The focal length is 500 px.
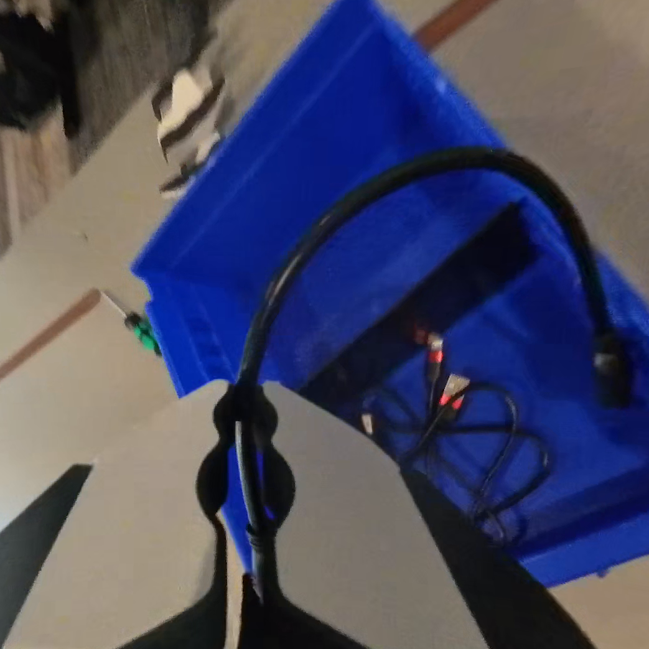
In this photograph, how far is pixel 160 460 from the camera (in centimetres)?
9.0

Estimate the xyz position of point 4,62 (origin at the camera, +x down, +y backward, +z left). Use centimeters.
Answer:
(-98.8, -198.6, 125.2)

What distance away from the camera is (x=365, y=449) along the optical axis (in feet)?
0.332

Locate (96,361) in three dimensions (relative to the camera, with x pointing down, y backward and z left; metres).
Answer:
(0.043, -0.532, 0.258)

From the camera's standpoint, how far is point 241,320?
0.407 metres

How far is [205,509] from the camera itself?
8.1 cm

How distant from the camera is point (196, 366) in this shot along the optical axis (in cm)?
33.2

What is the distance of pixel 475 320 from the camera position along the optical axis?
32.7 cm

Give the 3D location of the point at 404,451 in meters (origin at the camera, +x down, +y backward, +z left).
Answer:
(0.086, -0.330, -0.050)

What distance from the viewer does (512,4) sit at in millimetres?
362

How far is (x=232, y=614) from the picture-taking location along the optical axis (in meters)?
0.355

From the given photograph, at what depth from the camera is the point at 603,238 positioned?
306mm
